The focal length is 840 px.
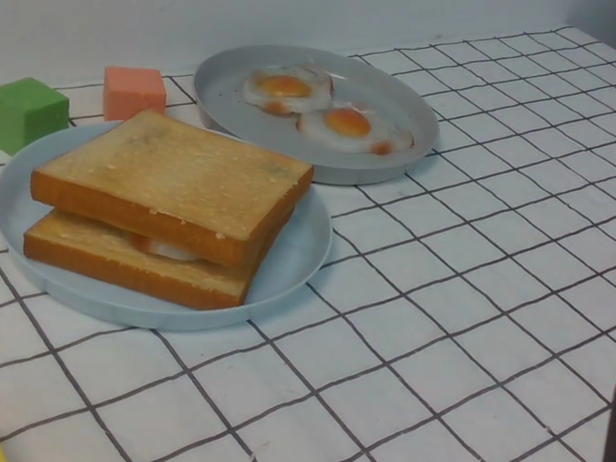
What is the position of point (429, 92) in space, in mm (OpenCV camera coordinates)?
(110, -126, 760)

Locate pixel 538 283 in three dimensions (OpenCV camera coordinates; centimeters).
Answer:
(14.8, 3.4, 53.8)

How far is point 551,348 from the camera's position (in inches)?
19.02

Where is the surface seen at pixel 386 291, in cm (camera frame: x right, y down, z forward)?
(4.6, 3.6, 49.7)

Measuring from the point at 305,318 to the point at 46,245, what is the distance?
0.14 metres

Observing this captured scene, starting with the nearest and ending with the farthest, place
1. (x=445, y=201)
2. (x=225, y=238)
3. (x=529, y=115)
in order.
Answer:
(x=225, y=238), (x=445, y=201), (x=529, y=115)

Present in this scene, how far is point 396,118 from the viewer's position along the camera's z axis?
67.5 centimetres

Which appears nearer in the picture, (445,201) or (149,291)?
(149,291)

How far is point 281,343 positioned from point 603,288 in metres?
0.23

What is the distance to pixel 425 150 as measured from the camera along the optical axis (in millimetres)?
626

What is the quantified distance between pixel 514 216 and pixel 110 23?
0.32 meters

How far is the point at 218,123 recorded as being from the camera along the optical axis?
23.08 inches

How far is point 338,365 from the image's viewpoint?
17.05 inches

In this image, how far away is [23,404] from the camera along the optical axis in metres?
0.37

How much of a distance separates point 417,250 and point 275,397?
0.17m

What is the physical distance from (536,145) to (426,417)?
36.5cm

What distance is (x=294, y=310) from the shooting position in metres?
0.46

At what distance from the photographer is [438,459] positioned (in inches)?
15.53

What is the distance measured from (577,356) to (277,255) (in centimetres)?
18.2

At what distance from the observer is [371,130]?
0.65 meters

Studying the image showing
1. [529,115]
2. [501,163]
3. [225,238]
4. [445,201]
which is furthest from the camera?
[529,115]

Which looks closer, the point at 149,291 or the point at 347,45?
the point at 149,291
